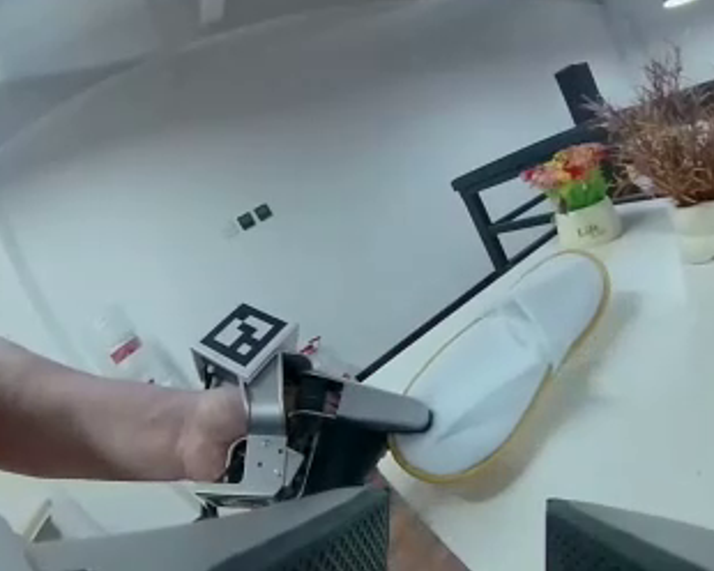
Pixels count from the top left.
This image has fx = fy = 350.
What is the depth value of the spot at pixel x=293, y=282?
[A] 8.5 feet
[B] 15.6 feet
[A]
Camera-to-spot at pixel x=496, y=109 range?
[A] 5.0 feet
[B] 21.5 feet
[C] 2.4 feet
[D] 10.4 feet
[D]
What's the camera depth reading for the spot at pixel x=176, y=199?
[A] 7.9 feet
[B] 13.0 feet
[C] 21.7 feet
[A]
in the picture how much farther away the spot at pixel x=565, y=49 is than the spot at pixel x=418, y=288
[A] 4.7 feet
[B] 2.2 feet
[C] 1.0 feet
[B]
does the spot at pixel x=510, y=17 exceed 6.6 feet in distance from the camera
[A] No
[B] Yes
[B]
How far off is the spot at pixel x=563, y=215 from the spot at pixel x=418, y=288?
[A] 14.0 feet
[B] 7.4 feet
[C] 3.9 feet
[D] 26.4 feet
[B]
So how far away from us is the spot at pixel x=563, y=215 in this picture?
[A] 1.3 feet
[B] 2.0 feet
[B]
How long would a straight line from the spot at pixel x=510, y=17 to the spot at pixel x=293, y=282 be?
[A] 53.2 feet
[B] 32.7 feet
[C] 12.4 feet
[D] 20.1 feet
[C]
